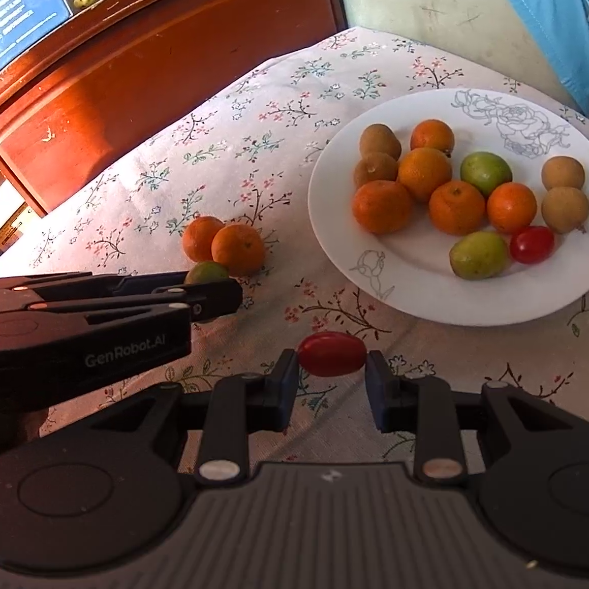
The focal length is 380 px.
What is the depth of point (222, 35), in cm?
35.0
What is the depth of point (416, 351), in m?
0.183
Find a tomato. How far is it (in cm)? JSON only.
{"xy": [333, 360], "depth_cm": 13.6}
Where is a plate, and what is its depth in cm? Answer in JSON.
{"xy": [556, 284], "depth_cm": 16.9}
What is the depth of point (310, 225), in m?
0.244
